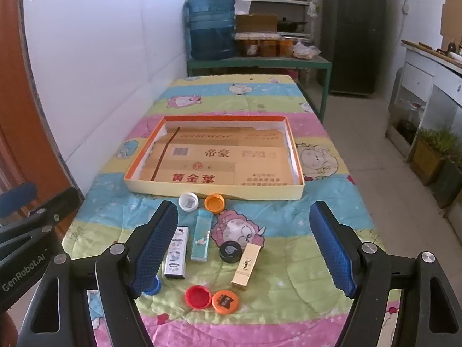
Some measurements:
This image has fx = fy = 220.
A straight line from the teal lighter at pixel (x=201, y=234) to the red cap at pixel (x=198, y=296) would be 0.090 meters long.
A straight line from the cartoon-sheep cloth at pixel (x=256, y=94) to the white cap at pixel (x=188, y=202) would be 0.474 meters long.
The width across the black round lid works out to 0.031 meters.
